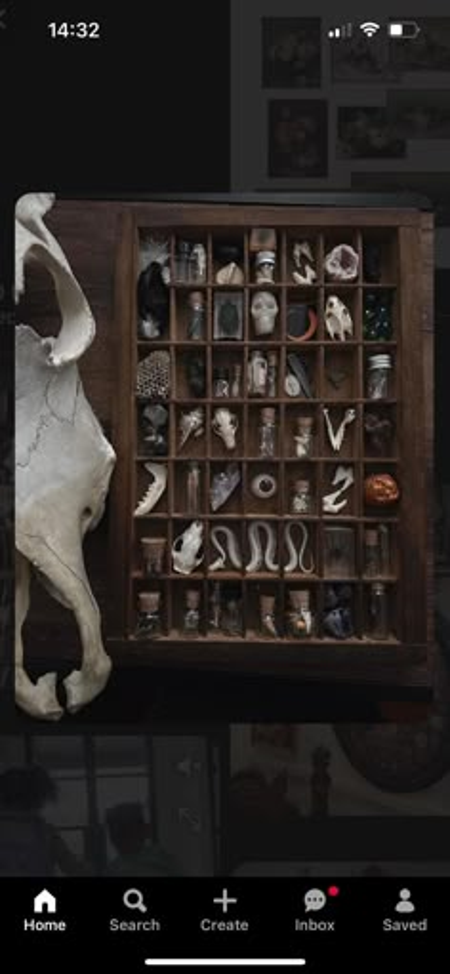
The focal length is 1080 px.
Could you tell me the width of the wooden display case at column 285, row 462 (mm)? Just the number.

264

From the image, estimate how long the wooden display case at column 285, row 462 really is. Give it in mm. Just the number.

392

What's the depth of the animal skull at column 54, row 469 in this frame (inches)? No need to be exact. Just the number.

37

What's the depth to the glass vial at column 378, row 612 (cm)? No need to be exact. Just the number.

92

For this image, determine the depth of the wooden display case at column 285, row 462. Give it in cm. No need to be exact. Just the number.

90

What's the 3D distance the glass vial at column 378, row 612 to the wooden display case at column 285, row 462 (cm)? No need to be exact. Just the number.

15

